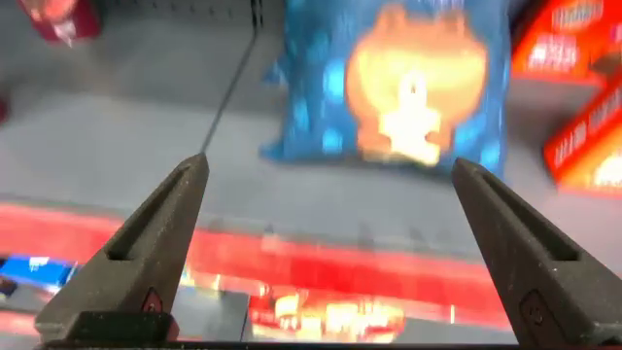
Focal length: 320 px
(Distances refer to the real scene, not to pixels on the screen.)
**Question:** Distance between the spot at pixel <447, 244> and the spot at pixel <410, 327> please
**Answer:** Somewhere around 40.8 centimeters.

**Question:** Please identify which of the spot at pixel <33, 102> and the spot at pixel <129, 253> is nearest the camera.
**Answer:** The spot at pixel <129, 253>, I think.

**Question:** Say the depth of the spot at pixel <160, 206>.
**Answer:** 9.2 centimeters.

